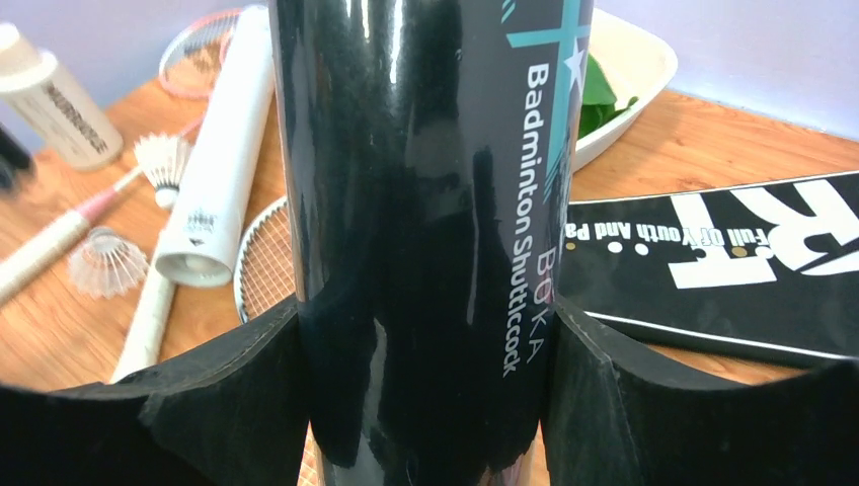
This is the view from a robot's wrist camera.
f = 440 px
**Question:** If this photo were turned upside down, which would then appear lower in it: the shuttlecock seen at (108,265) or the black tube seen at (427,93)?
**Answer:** the black tube

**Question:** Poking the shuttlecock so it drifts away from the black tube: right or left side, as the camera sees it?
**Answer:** right

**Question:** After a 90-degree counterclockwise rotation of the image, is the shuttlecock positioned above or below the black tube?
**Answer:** below

